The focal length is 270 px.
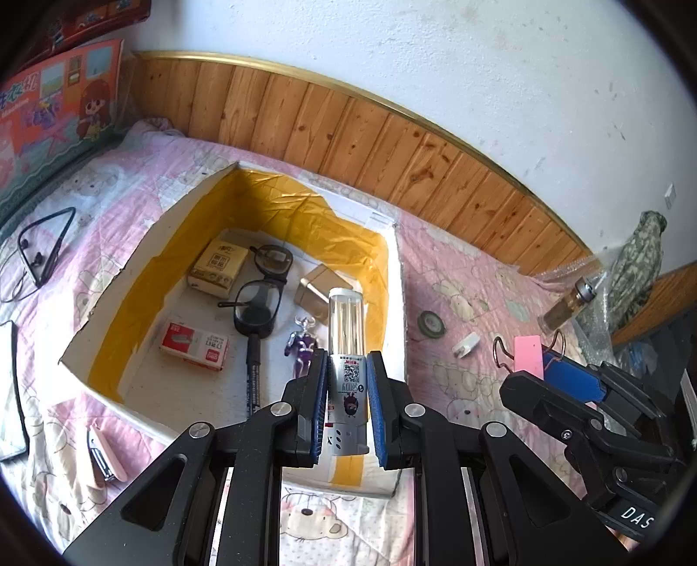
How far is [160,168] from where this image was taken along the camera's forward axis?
40.3 cm

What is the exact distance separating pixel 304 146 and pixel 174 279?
0.439m

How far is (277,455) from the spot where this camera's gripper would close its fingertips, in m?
0.070

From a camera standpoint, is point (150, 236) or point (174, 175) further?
point (174, 175)

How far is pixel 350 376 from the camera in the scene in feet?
0.375

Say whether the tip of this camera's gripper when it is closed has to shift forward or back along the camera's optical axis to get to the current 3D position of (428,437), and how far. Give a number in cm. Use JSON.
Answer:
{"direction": "back", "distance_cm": 6.5}

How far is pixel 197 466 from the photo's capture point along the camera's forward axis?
50 millimetres

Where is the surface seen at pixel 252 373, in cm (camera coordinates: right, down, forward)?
(-9.2, 8.4, 24.7)

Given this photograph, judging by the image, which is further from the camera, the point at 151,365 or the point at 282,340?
the point at 282,340

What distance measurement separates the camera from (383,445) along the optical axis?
0.069 metres

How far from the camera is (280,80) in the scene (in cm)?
43.2

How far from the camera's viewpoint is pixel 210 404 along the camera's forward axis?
0.220m

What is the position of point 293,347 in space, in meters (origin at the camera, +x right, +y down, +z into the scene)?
(-0.058, 0.067, 0.295)

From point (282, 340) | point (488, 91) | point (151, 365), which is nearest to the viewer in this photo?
point (151, 365)

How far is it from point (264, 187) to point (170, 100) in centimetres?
48.4

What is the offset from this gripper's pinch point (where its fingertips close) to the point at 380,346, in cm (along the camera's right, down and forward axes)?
(3.3, 1.9, 11.2)

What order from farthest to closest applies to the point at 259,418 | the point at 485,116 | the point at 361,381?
the point at 485,116, the point at 361,381, the point at 259,418

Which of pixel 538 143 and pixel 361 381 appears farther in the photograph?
pixel 538 143

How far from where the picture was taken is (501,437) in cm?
6.0

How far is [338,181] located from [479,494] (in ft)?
2.075

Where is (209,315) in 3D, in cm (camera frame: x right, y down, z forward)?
(-15.5, 3.0, 28.1)

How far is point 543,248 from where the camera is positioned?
67.0 cm

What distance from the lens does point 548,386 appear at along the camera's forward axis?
83mm

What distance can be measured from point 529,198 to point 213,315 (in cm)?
75.2

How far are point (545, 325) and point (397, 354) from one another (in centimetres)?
62.8

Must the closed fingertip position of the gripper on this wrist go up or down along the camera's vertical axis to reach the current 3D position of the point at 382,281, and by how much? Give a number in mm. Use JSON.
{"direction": "up", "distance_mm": 42}

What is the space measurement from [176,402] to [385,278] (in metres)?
0.257
